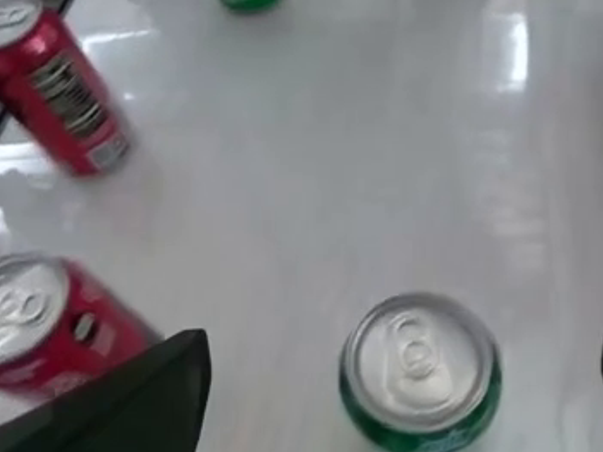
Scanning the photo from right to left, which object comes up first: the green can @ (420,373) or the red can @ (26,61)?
the green can
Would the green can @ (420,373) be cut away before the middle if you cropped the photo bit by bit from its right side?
yes
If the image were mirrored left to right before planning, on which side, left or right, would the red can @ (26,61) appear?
right
